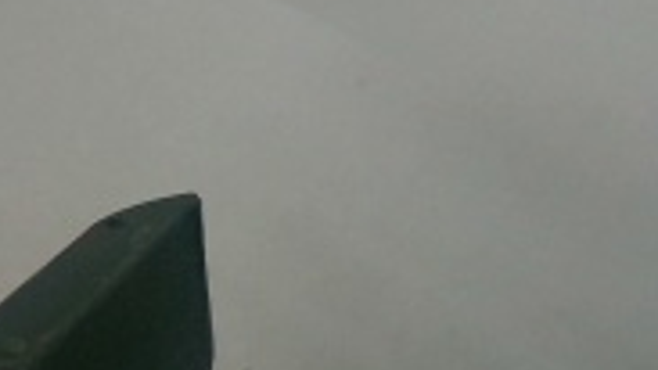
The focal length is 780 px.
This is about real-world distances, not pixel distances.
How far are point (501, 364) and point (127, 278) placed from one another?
0.076 m

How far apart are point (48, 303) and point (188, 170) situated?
100 mm

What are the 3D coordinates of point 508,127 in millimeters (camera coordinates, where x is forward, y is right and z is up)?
(159, 37, 12)

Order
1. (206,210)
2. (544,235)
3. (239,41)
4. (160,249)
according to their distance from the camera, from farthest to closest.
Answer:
1. (239,41)
2. (206,210)
3. (544,235)
4. (160,249)

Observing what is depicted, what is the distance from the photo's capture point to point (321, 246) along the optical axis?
0.156m

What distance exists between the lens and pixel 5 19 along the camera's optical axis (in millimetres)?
214

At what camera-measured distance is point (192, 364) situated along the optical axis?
97mm

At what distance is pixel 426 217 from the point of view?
15.3 cm

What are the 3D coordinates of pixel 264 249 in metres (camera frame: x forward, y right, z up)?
(0.158, -0.012, -0.013)

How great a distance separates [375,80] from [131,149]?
2.20 inches

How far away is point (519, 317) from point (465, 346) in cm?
1.1

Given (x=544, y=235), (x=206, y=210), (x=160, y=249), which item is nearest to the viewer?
(x=160, y=249)

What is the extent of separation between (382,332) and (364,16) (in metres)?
0.079

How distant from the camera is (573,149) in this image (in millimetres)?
152

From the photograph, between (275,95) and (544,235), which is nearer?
(544,235)

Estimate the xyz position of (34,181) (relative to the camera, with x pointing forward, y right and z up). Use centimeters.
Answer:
(18.3, -6.3, 0.1)

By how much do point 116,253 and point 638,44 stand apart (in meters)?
0.123

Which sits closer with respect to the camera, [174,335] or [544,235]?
[174,335]

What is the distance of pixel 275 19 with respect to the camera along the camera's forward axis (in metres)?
0.191

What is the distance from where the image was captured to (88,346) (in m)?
0.073

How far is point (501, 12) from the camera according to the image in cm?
17.5

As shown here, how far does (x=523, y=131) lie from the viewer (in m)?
0.157

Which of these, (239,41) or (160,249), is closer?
(160,249)
